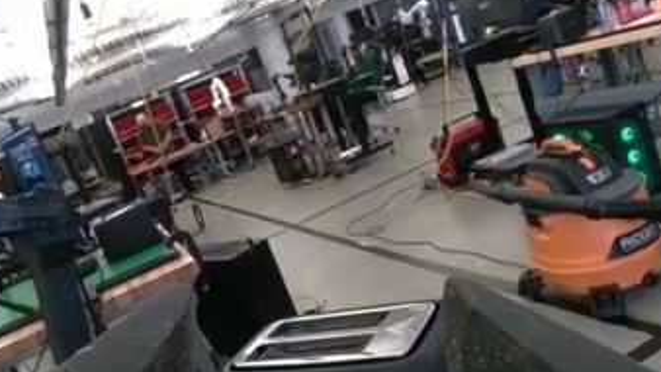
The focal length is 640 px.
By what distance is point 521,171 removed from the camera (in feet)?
10.317

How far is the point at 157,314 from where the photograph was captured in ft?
0.285

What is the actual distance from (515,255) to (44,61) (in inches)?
160.09

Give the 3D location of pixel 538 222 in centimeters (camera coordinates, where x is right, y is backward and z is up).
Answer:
(88.5, -286.3, -15.8)

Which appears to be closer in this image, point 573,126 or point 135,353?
point 135,353

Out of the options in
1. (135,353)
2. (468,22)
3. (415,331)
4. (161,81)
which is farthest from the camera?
(161,81)

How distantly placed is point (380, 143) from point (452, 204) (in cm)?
187.7

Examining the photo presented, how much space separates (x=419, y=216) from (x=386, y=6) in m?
2.292

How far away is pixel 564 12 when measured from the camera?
4.085 m

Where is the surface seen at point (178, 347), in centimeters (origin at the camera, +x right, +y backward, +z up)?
(-2.0, -8.3, -2.2)

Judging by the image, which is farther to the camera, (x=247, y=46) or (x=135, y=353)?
(x=247, y=46)

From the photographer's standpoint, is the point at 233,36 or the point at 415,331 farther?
the point at 233,36

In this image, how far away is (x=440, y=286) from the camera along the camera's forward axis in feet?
11.430

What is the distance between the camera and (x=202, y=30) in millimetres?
5817

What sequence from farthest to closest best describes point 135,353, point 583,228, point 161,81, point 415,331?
1. point 161,81
2. point 583,228
3. point 415,331
4. point 135,353

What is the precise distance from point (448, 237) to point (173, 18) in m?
3.231

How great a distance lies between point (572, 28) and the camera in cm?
411.5

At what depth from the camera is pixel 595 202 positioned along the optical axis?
255.9 centimetres

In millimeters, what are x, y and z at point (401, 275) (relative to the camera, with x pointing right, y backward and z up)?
(412, -3847, -531)

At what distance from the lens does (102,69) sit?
5588mm

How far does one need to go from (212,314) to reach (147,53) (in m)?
3.397

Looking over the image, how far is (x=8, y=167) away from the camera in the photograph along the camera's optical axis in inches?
148.49

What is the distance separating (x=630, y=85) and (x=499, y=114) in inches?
58.08
